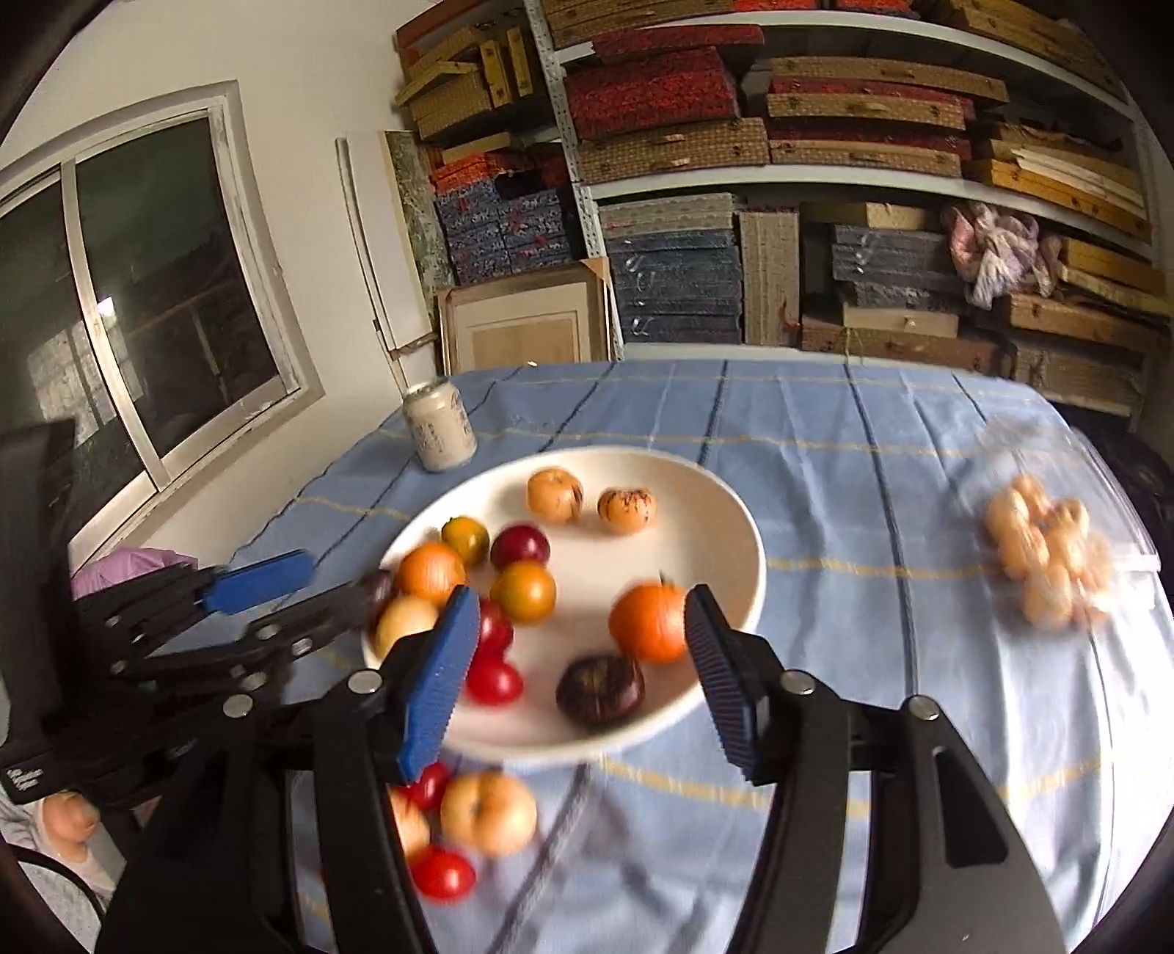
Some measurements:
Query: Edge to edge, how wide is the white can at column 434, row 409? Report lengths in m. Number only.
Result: 0.060
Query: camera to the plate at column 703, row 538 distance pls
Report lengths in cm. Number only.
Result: 29.2
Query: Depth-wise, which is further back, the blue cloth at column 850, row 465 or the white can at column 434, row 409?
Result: white can
